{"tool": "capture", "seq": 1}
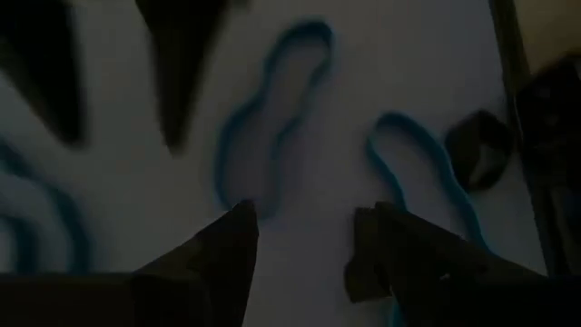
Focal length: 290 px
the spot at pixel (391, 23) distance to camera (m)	0.227
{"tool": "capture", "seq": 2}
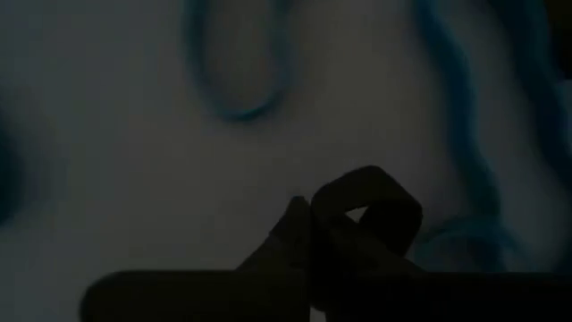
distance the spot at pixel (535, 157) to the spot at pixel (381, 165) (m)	0.071
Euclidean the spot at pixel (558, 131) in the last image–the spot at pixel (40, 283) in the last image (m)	0.240
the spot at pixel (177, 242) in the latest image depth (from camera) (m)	0.132
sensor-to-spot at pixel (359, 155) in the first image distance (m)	0.198
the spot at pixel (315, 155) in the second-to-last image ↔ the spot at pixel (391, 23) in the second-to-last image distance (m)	0.124
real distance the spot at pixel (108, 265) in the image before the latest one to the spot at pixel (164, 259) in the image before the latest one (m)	0.157
